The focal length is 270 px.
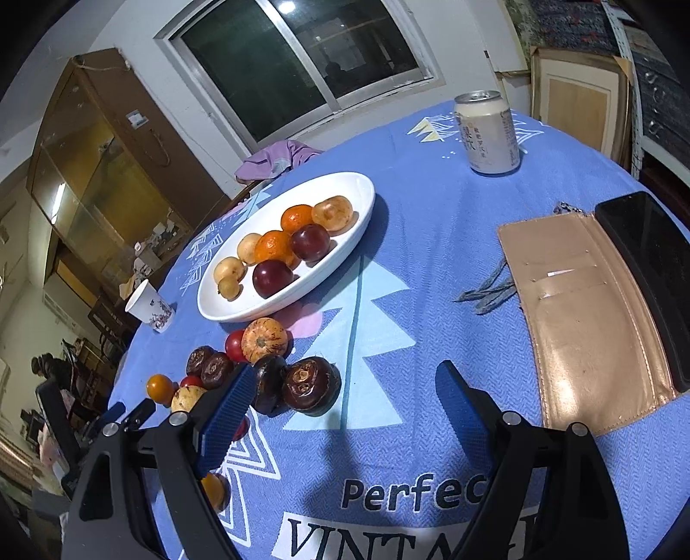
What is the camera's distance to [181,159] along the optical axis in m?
1.112

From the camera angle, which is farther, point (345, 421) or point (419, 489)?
point (345, 421)

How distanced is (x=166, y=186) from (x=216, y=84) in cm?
70.2

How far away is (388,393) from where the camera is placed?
0.509 feet

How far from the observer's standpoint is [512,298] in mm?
152

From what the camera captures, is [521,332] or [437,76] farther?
[437,76]

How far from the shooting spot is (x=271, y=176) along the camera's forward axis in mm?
1086

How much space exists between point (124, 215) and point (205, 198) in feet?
2.400

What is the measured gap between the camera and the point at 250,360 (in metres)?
0.204

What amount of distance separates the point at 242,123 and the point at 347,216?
57.78 inches

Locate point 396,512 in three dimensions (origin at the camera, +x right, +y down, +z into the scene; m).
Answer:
(0.026, 0.113, 0.101)

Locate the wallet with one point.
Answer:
(591,319)

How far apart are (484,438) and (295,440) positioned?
138 mm

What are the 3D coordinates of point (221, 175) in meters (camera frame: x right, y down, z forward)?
(-0.740, -0.704, 1.339)

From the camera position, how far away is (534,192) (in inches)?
7.73

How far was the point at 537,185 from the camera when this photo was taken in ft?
0.654

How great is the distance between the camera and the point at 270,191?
21.91 inches

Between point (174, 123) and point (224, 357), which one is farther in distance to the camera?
point (174, 123)
